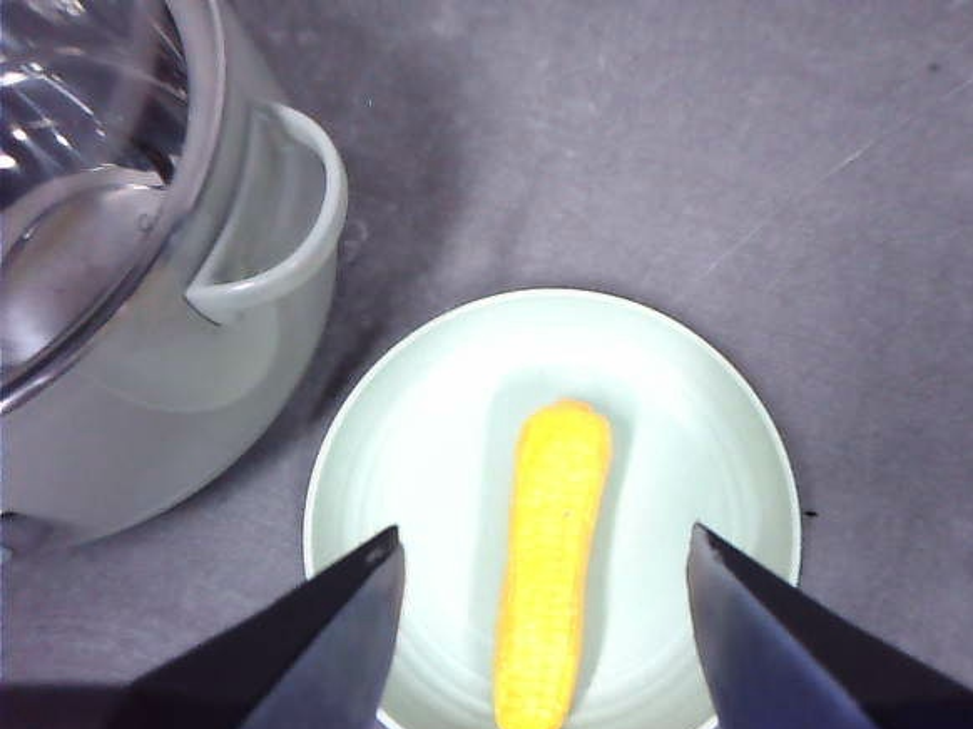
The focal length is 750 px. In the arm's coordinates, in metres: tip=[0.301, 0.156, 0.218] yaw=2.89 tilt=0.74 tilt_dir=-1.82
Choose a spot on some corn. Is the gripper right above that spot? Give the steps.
Corn: at (565, 442)
Spot straight below the gripper: (544, 639)
Offset right in the image ≈ 0.007 m
Offset up in the image ≈ 0.073 m
Image right, in the arm's axes = (cos(yaw), sin(yaw)) = (cos(2.89), sin(2.89)) = (-0.969, 0.249)
Image up, in the arm's axes = (-sin(yaw), cos(yaw)) = (-0.249, -0.969)
Move = offset right × image right + offset up × image up = 0.007 × (-0.969, 0.249) + 0.073 × (-0.249, -0.969) = (-0.025, -0.069) m
Goal = tip + move = (0.301, 0.156) + (-0.025, -0.069) = (0.276, 0.087) m
Distance to move = √((-0.025)² + (-0.069)²) = 0.073 m
Lined up (within 0.02 m)? 0.073 ≥ 0.02, so no
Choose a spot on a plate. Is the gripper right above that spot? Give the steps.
Plate: at (413, 458)
Spot straight below the gripper: (544, 639)
Offset right in the image ≈ -0.058 m
Offset up in the image ≈ 0.076 m
Image right, in the arm's axes = (cos(yaw), sin(yaw)) = (cos(2.89), sin(2.89)) = (-0.969, 0.249)
Image up, in the arm's axes = (-sin(yaw), cos(yaw)) = (-0.249, -0.969)
Move = offset right × image right + offset up × image up = -0.058 × (-0.969, 0.249) + 0.076 × (-0.249, -0.969) = (0.037, -0.088) m
Goal = tip + move = (0.301, 0.156) + (0.037, -0.088) = (0.338, 0.068) m
Distance to move = √(0.037² + (-0.088)²) = 0.095 m
Lined up (within 0.02 m)? 0.095 ≥ 0.02, so no
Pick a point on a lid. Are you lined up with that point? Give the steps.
Lid: at (97, 137)
Spot straight below the gripper: (544, 639)
Offset right in the image ≈ -0.200 m
Offset up in the image ≈ 0.208 m
Image right, in the arm's axes = (cos(yaw), sin(yaw)) = (cos(2.89), sin(2.89)) = (-0.969, 0.249)
Image up, in the arm's axes = (-sin(yaw), cos(yaw)) = (-0.249, -0.969)
Move = offset right × image right + offset up × image up = -0.200 × (-0.969, 0.249) + 0.208 × (-0.249, -0.969) = (0.142, -0.251) m
Goal = tip + move = (0.301, 0.156) + (0.142, -0.251) = (0.443, -0.095) m
Distance to move = √(0.142² + (-0.251)²) = 0.288 m
Lined up (within 0.02 m)? 0.288 ≥ 0.02, so no
